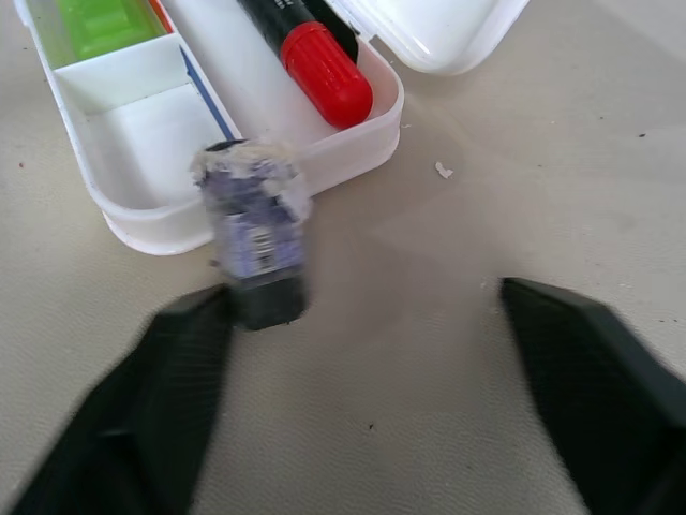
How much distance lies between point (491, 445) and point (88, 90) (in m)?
0.14

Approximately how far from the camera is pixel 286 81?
135 millimetres

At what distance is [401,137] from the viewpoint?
0.411 feet

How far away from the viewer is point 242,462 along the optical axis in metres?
0.08

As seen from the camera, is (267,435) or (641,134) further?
(641,134)

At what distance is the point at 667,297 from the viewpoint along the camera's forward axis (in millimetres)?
104

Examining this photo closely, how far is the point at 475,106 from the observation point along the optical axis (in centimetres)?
13.2

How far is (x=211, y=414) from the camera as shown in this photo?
84mm

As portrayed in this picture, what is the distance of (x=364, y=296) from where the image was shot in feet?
0.33

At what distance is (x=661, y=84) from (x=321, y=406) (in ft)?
0.49

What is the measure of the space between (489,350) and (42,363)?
101 millimetres

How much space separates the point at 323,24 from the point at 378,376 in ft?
0.33

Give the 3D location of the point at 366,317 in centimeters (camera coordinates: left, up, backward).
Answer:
(-0.6, -1.4, -9.8)

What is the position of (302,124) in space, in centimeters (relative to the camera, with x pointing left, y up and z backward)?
(1.1, 3.9, -12.6)

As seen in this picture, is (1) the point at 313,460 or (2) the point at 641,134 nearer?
(1) the point at 313,460

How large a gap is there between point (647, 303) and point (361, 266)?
0.07m

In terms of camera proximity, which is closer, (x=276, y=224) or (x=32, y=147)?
(x=276, y=224)

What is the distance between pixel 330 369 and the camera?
9.3cm

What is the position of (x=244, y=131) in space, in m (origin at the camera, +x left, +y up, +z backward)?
(0.028, 0.037, -0.125)

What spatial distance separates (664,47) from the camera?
14.8 centimetres

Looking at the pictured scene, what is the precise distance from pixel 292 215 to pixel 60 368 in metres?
0.06
